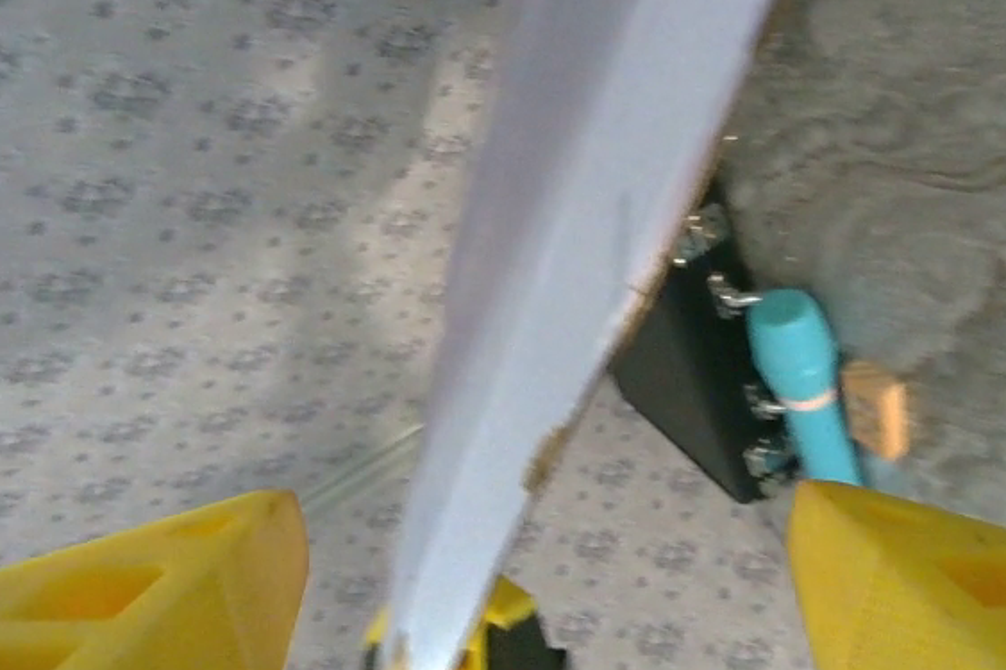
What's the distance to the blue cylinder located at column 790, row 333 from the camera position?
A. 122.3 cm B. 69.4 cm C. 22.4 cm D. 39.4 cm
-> D
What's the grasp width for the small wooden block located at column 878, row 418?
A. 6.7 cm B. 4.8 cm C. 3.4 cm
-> C
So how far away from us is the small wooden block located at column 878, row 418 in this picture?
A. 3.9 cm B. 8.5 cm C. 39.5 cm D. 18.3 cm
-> C
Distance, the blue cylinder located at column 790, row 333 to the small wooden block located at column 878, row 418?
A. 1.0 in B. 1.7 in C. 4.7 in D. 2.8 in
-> D
